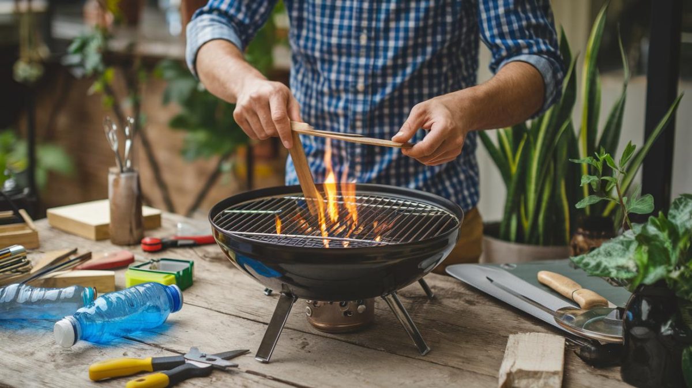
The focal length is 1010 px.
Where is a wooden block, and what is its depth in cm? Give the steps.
Position in the image: (94, 218)
Edge pixels: (48, 218), (160, 218)
Span in pixels = 160 − 48 = 112 px
Physical span ≈ 21.2 cm
Depth = focal length × physical span / span in pixels = 1010 × 21.2 / 112 = 191.2 cm
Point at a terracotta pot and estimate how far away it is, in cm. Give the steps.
Position in the image: (516, 249)
Edge pixels: (483, 246), (568, 256)
Span in pixels = √((568 − 483)² + (256 − 246)²) = 86 px
Physical span ≈ 18.9 cm
Depth = focal length × physical span / span in pixels = 1010 × 18.9 / 86 = 222.0 cm
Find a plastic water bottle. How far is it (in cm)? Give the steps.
Position in the image: (120, 313)
Edge pixels: (55, 334), (182, 293)
Span in pixels = √((182 − 55)² + (334 − 293)²) = 133 px
Physical span ≈ 19.2 cm
Depth = focal length × physical span / span in pixels = 1010 × 19.2 / 133 = 145.8 cm
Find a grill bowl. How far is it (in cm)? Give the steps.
Position in the image: (338, 260)
Edge pixels: (225, 255), (452, 248)
Span in pixels = √((452 − 225)² + (255 − 248)²) = 227 px
Physical span ≈ 30.5 cm
Depth = focal length × physical span / span in pixels = 1010 × 30.5 / 227 = 135.7 cm
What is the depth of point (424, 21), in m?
1.846
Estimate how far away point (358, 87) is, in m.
1.889
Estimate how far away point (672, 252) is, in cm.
125.1
